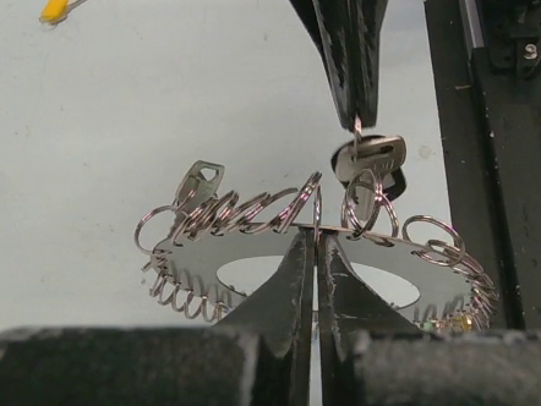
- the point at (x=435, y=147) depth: 40.3 cm
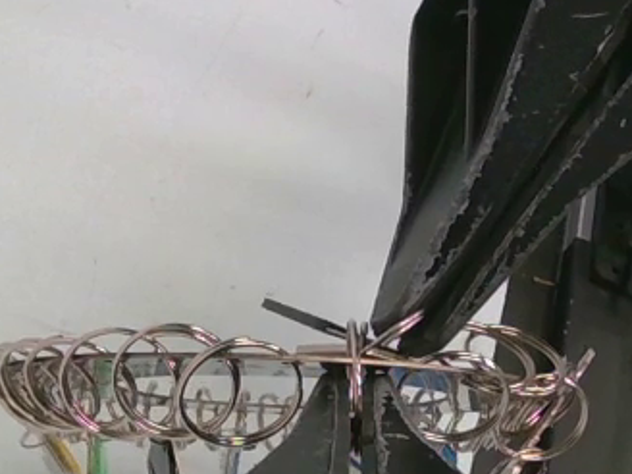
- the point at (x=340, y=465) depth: 9.7 cm
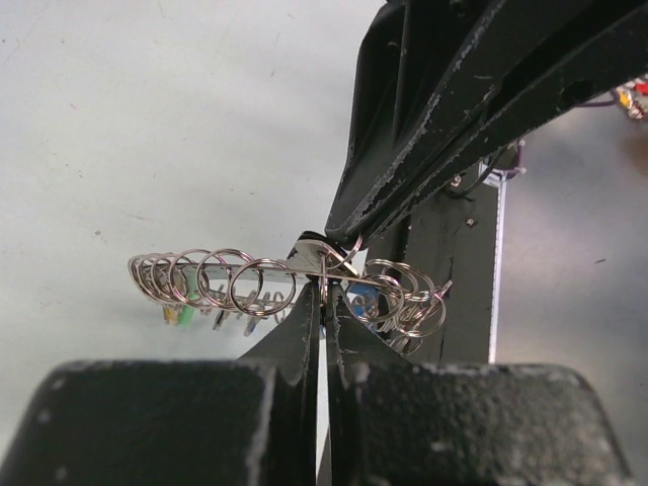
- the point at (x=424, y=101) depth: 11.9 cm
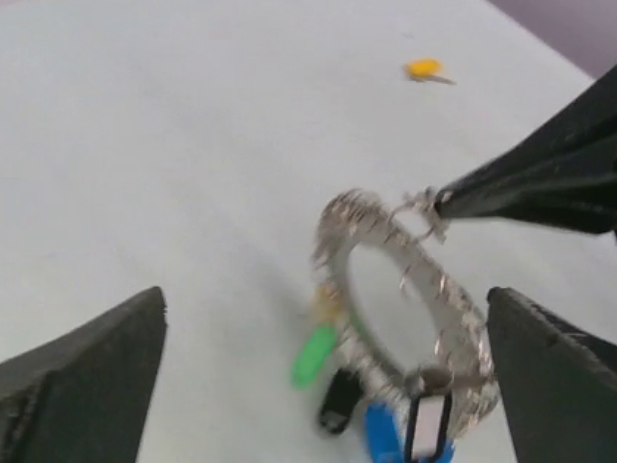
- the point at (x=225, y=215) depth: 49.3 cm
